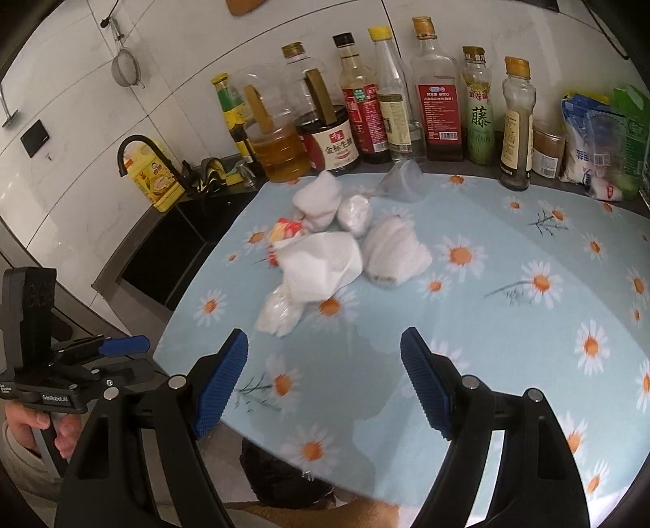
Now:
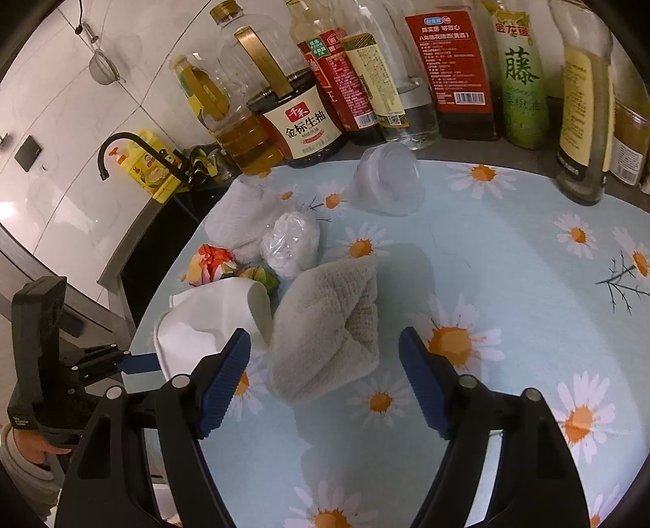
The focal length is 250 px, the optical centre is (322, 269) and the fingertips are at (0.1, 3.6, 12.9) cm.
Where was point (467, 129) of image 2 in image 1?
[445, 154]
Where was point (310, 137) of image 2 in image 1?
[341, 155]
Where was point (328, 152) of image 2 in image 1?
[350, 167]
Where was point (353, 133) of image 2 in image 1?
[369, 155]
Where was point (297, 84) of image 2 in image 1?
[338, 116]
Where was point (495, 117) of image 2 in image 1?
[463, 147]
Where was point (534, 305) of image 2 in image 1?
[497, 236]
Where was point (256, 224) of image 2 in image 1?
[335, 200]
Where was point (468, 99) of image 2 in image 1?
[447, 136]
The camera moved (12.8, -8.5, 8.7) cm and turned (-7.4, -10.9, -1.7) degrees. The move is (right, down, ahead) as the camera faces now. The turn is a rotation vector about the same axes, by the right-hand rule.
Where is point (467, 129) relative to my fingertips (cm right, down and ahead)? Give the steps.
In image 1: (445, 154)
Lens distortion: too large to triangulate
Depth ≈ 19.5 cm
Right of the camera ≈ 15.0 cm
Down from the camera ≈ -14.4 cm
From the fingertips = (right, down, depth) − fingertips = (15.0, -14.4, 19.5) − (0.1, 3.6, 12.9) = (14.9, -18.0, 6.6) cm
Between the fingers? no
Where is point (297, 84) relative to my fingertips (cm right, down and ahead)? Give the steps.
In image 1: (338, 116)
Lens distortion: too large to triangulate
Depth ≈ 22.7 cm
Right of the camera ≈ -2.8 cm
Down from the camera ≈ -21.2 cm
From the fingertips = (right, down, depth) − fingertips = (-2.8, -21.2, 22.7) − (0.1, 3.6, 12.9) = (-2.9, -24.8, 9.8) cm
Between the fingers? no
